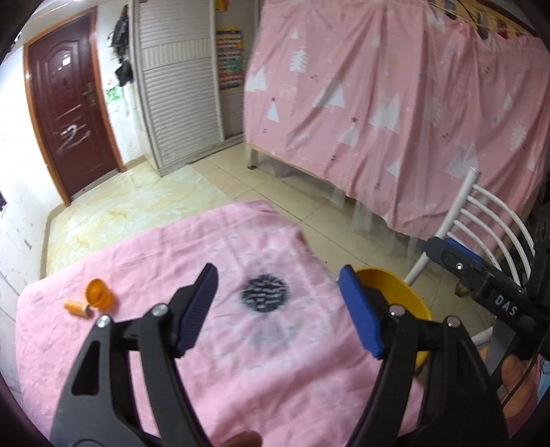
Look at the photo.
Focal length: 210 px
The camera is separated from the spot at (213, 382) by 0.151 metres.
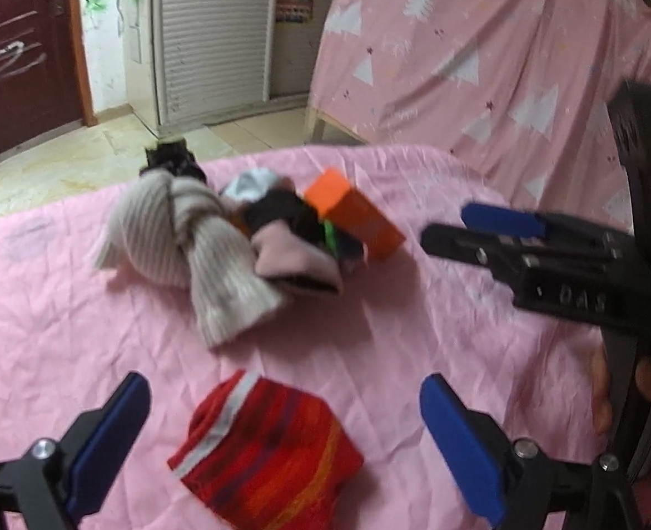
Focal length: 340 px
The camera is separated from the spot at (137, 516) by 0.105 metres.
